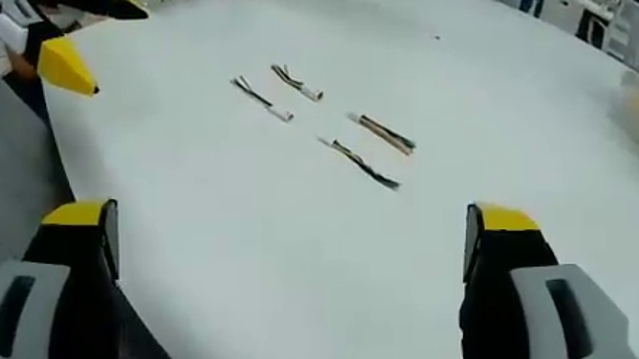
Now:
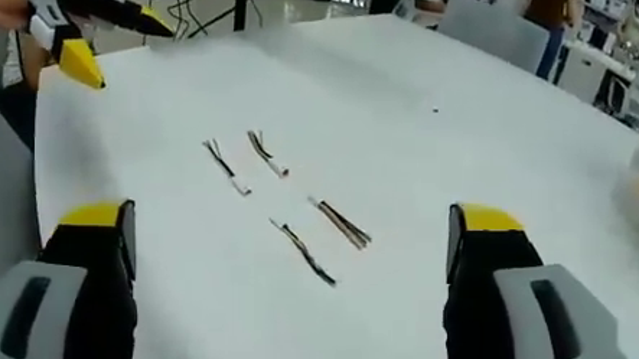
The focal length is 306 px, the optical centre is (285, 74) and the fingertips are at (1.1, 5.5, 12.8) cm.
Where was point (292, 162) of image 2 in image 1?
[322, 86]
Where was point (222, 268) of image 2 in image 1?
[286, 191]
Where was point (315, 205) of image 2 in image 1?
[355, 121]
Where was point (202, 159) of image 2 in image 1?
[236, 95]
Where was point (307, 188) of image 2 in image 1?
[344, 106]
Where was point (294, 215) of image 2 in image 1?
[340, 131]
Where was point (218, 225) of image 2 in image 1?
[269, 151]
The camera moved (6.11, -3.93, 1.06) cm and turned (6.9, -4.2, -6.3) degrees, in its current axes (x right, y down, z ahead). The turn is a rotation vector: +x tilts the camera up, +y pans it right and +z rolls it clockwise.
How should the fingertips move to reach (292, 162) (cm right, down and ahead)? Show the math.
In image 1: (322, 86)
Lens distortion: small
With the camera's turn undone = (322, 86) rotated by (-6.9, 4.2, 6.3) degrees = (342, 129)
Disparity in x = 342 - 292 = 50 px
Pixels from centre = 342 - 285 = 57 px
Depth = (focal length · move right - pixels from centre · move ahead) / disparity = (306 · 6.11 - 57 · 1.06) / 50 = (1869.66 - 60.42) / 50 = 1809.24 / 50 = 36.2 cm
Right of the camera ≈ 0.8 cm
Down from the camera ≈ 10.6 cm
Offset = (right, down, depth) - fingertips = (0.8, 10.6, 36.2) - (1.1, 5.5, 12.8) = (-0.3, 5.1, 23.4) cm
Between the fingers? no
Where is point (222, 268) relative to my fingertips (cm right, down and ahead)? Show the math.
In image 1: (286, 191)
Lens distortion: too large to triangulate
Depth ≈ 22.3 cm
Right of the camera ≈ -5.5 cm
Down from the camera ≈ 16.9 cm
Offset = (right, down, depth) - fingertips = (-5.5, 16.9, 22.3) - (1.1, 5.5, 12.8) = (-6.6, 11.4, 9.5) cm
Between the fingers? no
